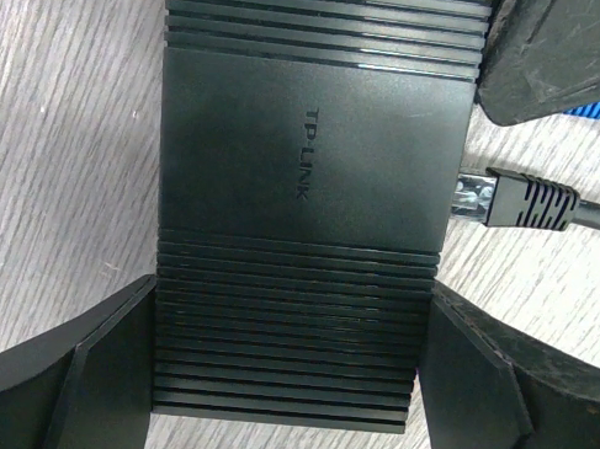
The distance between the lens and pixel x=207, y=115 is 11.0cm.
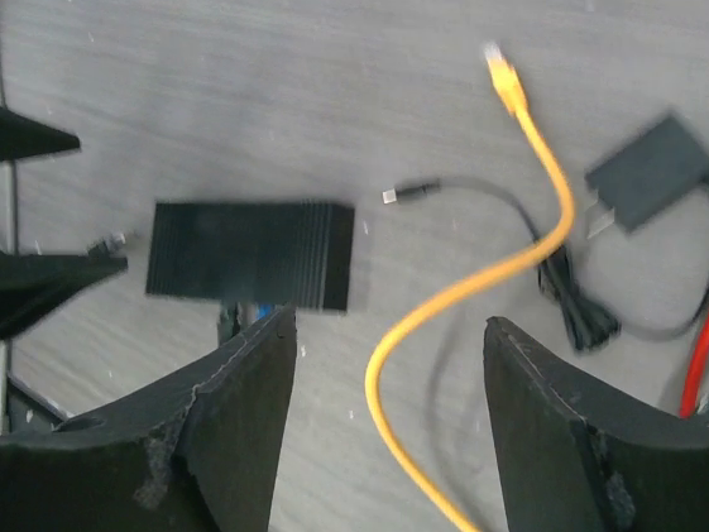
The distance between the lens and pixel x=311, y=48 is 36.6cm.
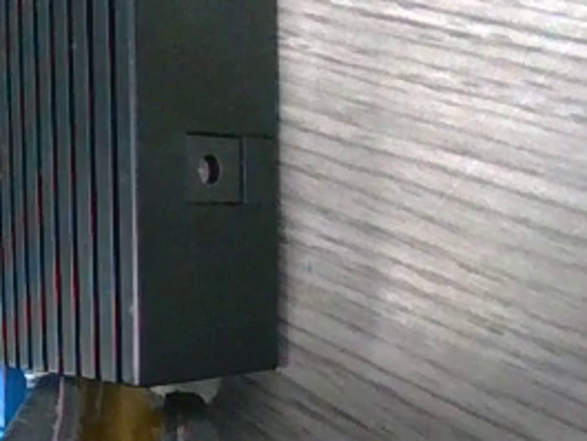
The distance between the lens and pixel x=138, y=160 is 11.9cm.
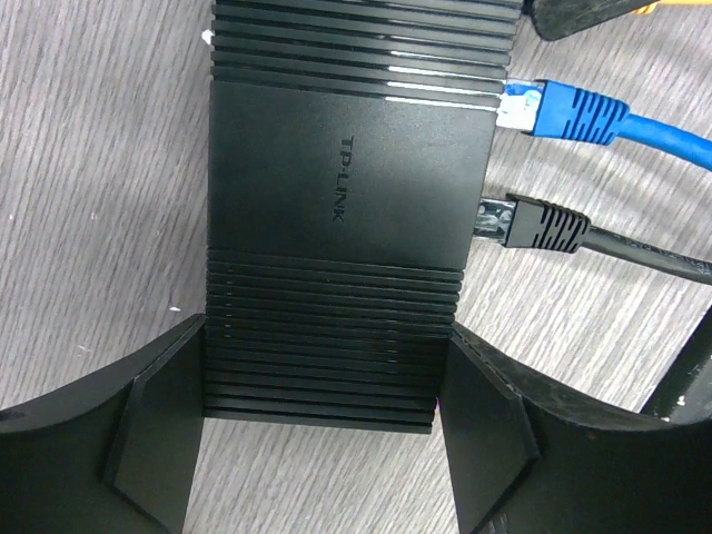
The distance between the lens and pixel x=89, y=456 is 7.1cm.
